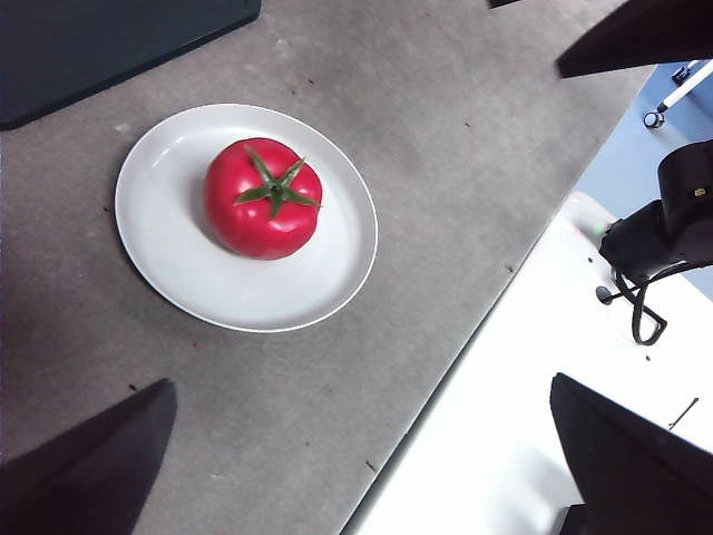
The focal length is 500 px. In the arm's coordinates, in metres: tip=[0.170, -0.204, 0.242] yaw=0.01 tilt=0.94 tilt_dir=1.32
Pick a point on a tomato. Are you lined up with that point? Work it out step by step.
Tomato: at (261, 192)
Going straight down, the gripper lands at: (246, 497)
Error right in the picture ≈ -0.019 m, ignoring height (the point only appears right of the landing spot because of the viewpoint)
Error up in the picture ≈ 0.172 m
Picture right, in the arm's axes = (cos(yaw), sin(yaw)) = (cos(0.01), sin(0.01)) = (1.000, 0.010)
Picture up, in the arm's axes = (-sin(yaw), cos(yaw)) = (-0.010, 1.000)
Move = error right * picture right + error up * picture up = -0.019 * (1.000, 0.010) + 0.172 * (-0.010, 1.000) = (-0.021, 0.172) m
Target = tip + move = (0.170, -0.204) + (-0.021, 0.172) = (0.149, -0.032) m
Distance to move = sqrt((-0.021)^2 + 0.172^2) = 0.173 m
Lined up (within 0.02 m)? 0.173 >= 0.02, so no
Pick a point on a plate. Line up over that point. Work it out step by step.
Plate: at (231, 290)
Going straight down, the gripper lands at: (246, 497)
Error right in the picture ≈ -0.028 m
Error up in the picture ≈ 0.128 m
Picture right, in the arm's axes = (cos(yaw), sin(yaw)) = (cos(0.01), sin(0.01)) = (1.000, 0.010)
Picture up, in the arm's axes = (-sin(yaw), cos(yaw)) = (-0.010, 1.000)
Move = error right * picture right + error up * picture up = -0.028 * (1.000, 0.010) + 0.128 * (-0.010, 1.000) = (-0.029, 0.128) m
Target = tip + move = (0.170, -0.204) + (-0.029, 0.128) = (0.141, -0.076) m
Distance to move = sqrt((-0.029)^2 + 0.128^2) = 0.131 m
Lined up to begin with (within 0.02 m)? 0.131 >= 0.02, so no
